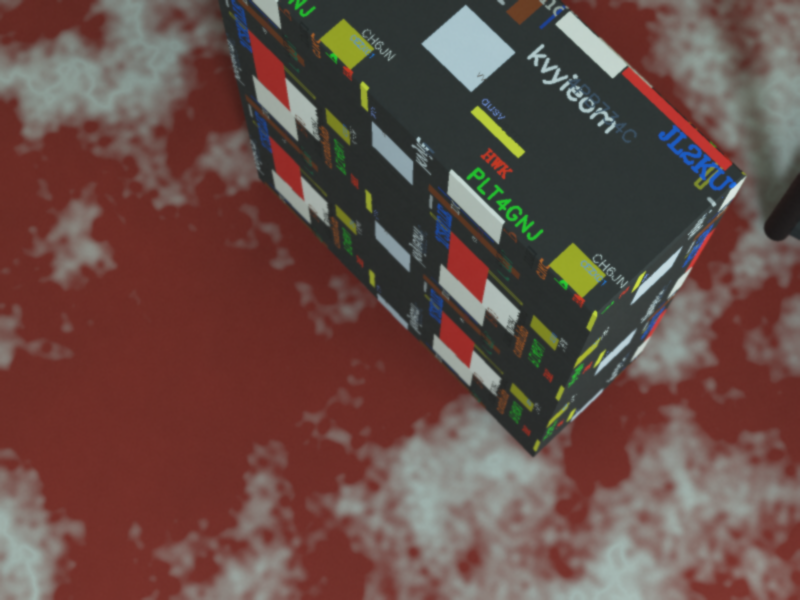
The box located at 484,183 is less than 190 mm from camera, true? Yes or no?
=> No
The spot at 572,239 is less than 640 mm from camera, true? Yes or no?
=> Yes
The spot at 633,344 is less than 400 mm from camera, true? Yes or no?
=> No
The spot at 575,380 is less than 1000 mm from camera, true? Yes or no?
=> Yes
The spot at 580,29 is less than 300 mm from camera, true? Yes or no?
=> No
The spot at 342,417 is less than 1000 mm from camera, true? Yes or no?
=> Yes
Compute the depth of the spot at 368,265 in camera coordinates. Tell me briefly.
=> It's roughly 638 mm from the lens.
